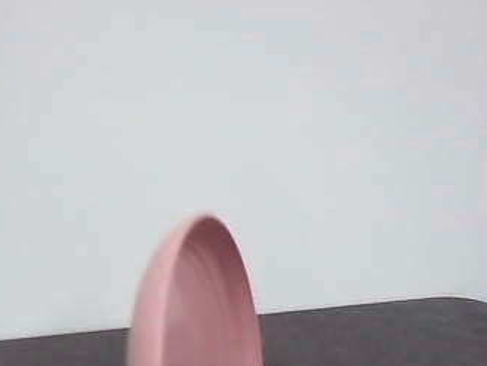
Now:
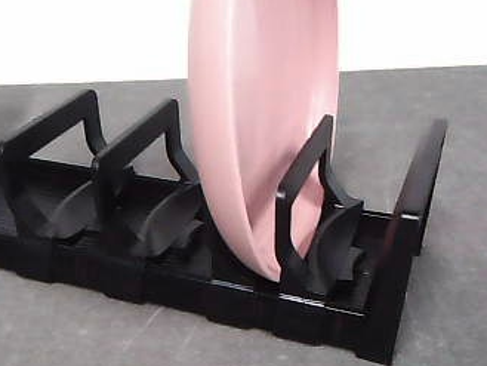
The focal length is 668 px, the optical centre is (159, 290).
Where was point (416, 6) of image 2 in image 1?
[327, 259]
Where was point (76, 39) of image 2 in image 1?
[30, 300]
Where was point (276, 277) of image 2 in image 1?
out of view
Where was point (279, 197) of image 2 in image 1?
out of view
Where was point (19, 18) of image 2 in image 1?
out of view
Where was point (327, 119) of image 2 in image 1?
out of view
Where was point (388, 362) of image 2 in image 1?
out of view
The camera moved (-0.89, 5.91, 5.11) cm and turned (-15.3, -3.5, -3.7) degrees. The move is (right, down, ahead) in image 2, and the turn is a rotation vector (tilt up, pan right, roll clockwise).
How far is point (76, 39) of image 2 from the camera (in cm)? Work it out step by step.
Match in image 1: (30, 300)
Lens distortion: small
Corrected for the turn = (30, 300) rotated by (15.3, 3.5, 3.7) degrees = (74, 111)
Parallax in y = 111 − 39 = 72 px
Pixels from centre = 111 − 290 = -179 px
Depth = (focal length × move down − pixels from centre × move ahead) ÷ parallax = (668 × 5.91 − (-179) × 5.11) ÷ 72 = (3947.88 − (-914.69)) ÷ 72 = 4862.57 ÷ 72 = 67.5 cm
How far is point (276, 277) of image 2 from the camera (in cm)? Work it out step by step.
Match in image 1: out of view, so can't triangulate
Depth ≈ 31.9 cm
